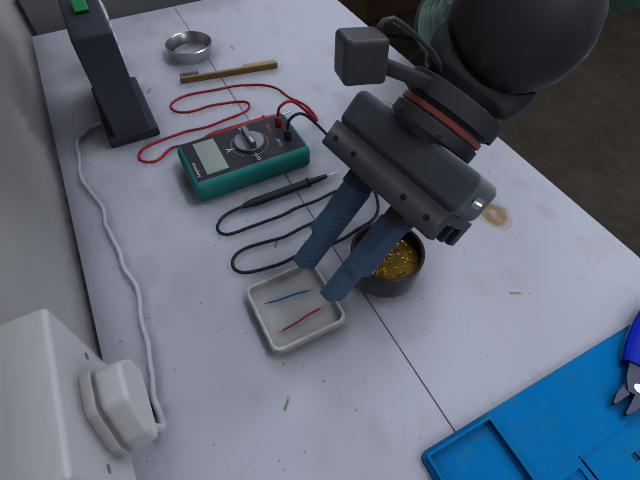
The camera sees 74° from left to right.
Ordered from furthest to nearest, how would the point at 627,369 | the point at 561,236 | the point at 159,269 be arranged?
the point at 561,236 > the point at 159,269 > the point at 627,369

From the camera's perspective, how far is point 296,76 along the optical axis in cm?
61.3

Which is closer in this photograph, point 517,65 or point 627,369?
point 517,65

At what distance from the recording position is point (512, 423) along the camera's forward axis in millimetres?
326

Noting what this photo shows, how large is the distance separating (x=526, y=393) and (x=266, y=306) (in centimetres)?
22.7

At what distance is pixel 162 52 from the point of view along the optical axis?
650 mm

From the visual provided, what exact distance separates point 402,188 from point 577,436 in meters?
0.24

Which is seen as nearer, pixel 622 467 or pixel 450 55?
pixel 450 55

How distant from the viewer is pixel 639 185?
153.3 cm

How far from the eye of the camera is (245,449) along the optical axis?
31.8cm

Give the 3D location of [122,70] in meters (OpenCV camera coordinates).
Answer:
(-0.211, -0.181, 0.455)

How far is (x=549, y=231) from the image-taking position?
0.45 m

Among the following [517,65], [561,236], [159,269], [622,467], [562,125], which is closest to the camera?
[517,65]

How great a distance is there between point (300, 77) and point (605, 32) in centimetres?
233.3

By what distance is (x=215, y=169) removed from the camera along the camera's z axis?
0.46 m

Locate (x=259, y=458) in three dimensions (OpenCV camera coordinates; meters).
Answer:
(-0.045, 0.161, 0.314)

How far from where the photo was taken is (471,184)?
0.801 feet

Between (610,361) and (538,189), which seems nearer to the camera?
(610,361)

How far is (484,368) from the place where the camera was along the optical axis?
356 millimetres

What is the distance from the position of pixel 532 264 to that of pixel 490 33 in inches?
10.13

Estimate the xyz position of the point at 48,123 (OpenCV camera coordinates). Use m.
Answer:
(-0.357, -0.153, 0.559)

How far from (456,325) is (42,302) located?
0.33 metres

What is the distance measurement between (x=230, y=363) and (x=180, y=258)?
124mm
